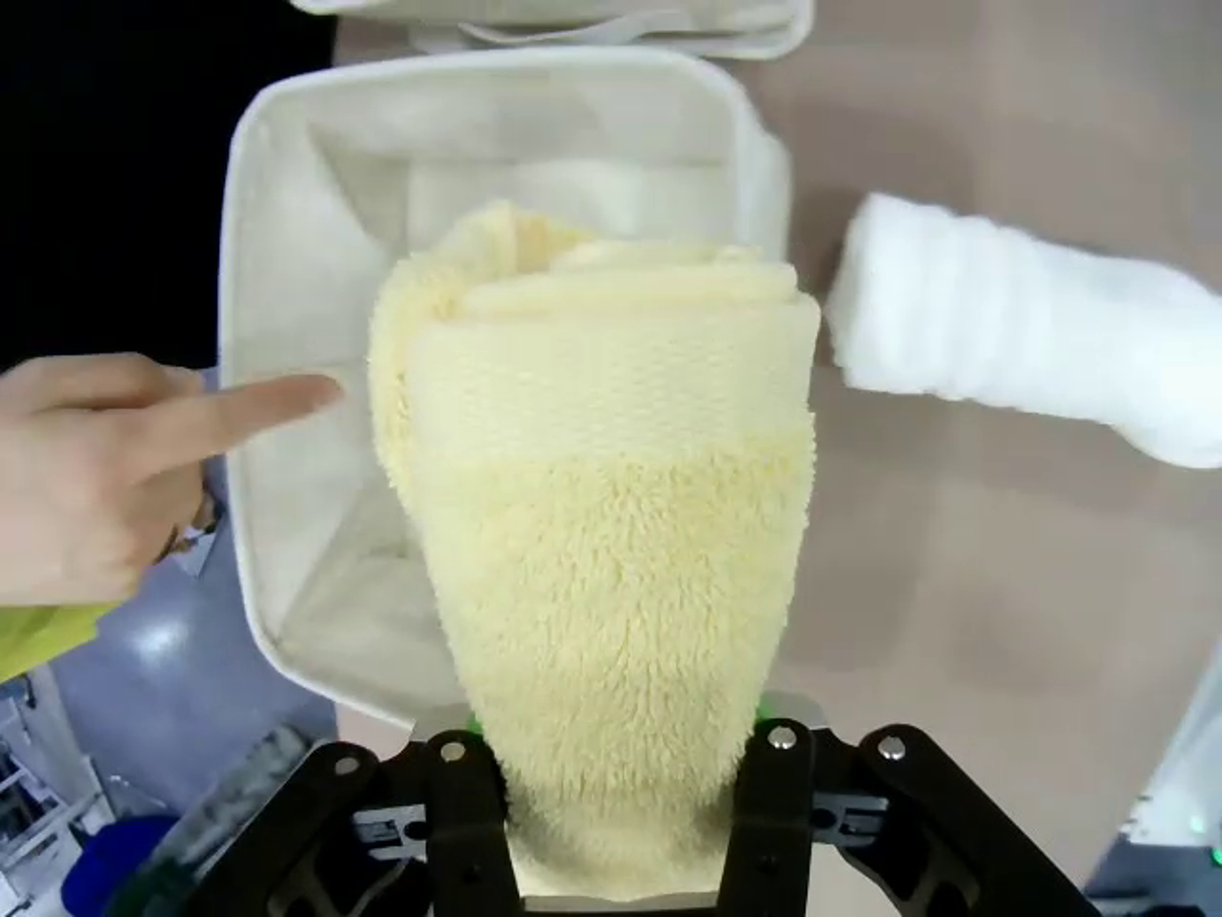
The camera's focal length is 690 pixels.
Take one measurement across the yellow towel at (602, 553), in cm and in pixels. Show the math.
Physical span ≈ 5.3 cm
Edges: (424, 547), (794, 560)
Span in the image = sqrt((794 - 424)^2 + (560 - 547)^2) = 370 px
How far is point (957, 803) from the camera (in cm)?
8.9
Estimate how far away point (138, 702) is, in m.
1.955
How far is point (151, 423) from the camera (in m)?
0.182
